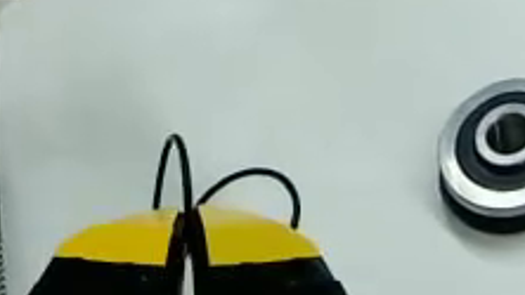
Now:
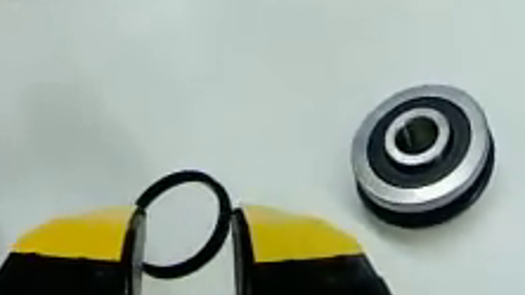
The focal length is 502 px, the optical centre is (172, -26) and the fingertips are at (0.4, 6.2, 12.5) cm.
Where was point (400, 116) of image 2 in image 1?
[492, 112]
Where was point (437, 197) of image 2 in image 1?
out of view
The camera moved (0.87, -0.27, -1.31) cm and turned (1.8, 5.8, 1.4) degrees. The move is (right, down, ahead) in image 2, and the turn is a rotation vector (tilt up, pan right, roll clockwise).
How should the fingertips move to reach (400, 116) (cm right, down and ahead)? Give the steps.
Same point in image 1: (492, 112)
Lens distortion: too large to triangulate
Estimated depth ≈ 13.5 cm
Right of the camera ≈ 6.8 cm
Down from the camera ≈ 4.3 cm
Offset = (right, down, depth) - fingertips = (6.8, 4.3, 13.5) - (0.4, 6.2, 12.5) = (6.4, -1.9, 1.0) cm
Between the fingers? no
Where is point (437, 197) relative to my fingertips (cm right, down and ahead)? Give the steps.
Same point in image 1: out of view, so can't triangulate
Estimated depth ≈ 11.1 cm
Right of the camera ≈ 7.1 cm
Down from the camera ≈ 6.0 cm
Offset = (right, down, depth) - fingertips = (7.1, 6.0, 11.1) - (0.4, 6.2, 12.5) = (6.7, -0.2, -1.4) cm
Between the fingers? no
